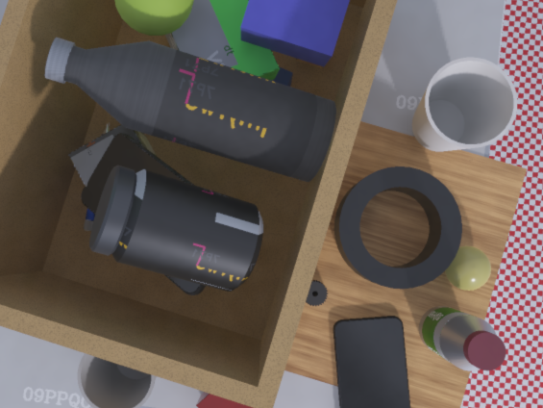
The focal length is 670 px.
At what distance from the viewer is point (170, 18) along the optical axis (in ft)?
1.61

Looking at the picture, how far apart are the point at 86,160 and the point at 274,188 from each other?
18.8cm

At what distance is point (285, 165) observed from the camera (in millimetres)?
494

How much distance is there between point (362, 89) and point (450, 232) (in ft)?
0.73

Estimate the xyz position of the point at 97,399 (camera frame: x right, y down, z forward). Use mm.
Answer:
(-154, 173, 585)

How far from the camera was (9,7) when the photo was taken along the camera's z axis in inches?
18.24

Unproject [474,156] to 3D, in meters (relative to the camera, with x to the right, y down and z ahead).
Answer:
(0.204, -0.048, 0.680)

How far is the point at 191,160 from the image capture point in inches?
26.60

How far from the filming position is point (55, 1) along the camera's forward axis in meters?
0.51

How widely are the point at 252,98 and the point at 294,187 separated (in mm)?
212

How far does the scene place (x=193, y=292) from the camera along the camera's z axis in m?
0.53

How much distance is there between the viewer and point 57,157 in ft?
2.01

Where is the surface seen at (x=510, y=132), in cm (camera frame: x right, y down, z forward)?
(48.4, -14.5, 136.9)

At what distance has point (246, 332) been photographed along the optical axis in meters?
0.67

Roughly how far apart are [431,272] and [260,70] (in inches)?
9.74

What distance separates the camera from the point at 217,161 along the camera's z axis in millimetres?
676
